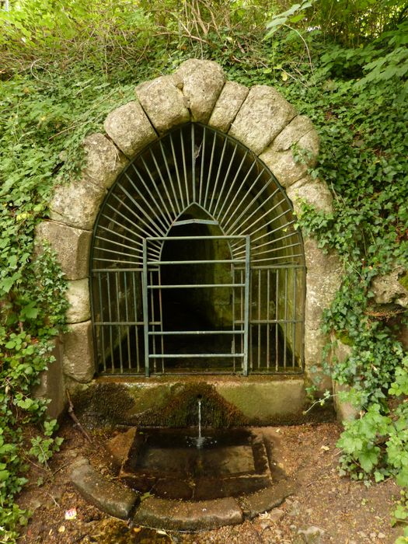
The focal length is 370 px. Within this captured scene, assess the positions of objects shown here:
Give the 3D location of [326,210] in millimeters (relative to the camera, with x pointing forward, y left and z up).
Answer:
(3449, -1145, 569)

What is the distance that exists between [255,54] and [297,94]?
28.2 inches

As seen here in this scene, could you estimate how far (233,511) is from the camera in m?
2.74

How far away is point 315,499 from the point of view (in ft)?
9.33

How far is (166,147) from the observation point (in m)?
4.39

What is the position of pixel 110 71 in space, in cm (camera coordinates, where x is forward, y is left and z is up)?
(449, 113, 244)

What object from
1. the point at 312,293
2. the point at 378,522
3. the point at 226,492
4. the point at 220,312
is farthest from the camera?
the point at 220,312

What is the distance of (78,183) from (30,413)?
216cm

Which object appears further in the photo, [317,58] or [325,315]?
[317,58]

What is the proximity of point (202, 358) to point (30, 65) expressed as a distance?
4.43m

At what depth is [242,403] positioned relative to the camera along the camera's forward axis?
3811 millimetres

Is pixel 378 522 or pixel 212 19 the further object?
pixel 212 19

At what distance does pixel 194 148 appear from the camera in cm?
380

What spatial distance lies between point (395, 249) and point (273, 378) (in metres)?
1.72

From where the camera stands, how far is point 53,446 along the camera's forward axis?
3363 mm

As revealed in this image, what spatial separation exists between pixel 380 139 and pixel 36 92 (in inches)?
153

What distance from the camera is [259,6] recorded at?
4.60 meters

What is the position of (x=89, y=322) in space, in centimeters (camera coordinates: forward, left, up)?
(386, 119, -52)

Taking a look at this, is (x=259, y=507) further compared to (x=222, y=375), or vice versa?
(x=222, y=375)

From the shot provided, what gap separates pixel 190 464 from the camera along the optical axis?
11.1ft

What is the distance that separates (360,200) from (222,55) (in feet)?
7.30

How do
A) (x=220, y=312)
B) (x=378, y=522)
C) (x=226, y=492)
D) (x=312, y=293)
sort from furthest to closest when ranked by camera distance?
(x=220, y=312), (x=312, y=293), (x=226, y=492), (x=378, y=522)

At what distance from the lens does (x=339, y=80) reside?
13.2 ft
